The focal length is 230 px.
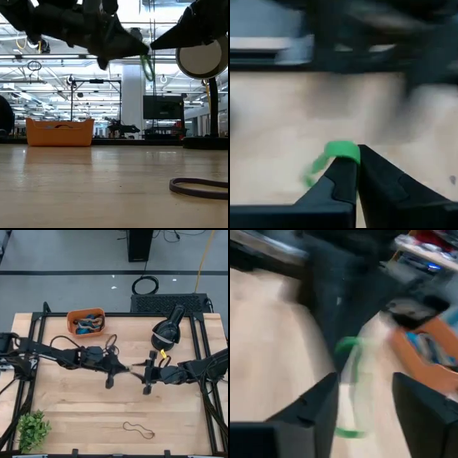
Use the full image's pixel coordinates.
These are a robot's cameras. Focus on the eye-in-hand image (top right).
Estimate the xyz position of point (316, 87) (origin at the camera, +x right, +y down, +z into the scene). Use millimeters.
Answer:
(-56, -52, 461)

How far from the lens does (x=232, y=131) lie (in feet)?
1.149

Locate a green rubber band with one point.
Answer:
(340, 152)

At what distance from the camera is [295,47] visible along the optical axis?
54.7 cm

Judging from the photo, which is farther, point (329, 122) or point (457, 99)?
point (457, 99)

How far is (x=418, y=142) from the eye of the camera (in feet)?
1.204

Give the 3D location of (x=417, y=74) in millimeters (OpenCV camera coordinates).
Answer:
(44, -24, 143)

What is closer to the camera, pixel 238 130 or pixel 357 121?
pixel 238 130

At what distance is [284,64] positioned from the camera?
0.482 metres

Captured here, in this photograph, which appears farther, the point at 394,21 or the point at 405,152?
the point at 405,152

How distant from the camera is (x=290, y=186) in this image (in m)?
0.289

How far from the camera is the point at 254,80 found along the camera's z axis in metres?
0.461

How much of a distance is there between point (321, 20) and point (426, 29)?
6.9 cm

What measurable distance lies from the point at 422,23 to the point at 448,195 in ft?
0.752

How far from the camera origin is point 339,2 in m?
0.133

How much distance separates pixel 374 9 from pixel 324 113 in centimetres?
26.6

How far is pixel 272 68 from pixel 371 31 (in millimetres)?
373

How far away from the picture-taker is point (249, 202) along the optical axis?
0.877 ft
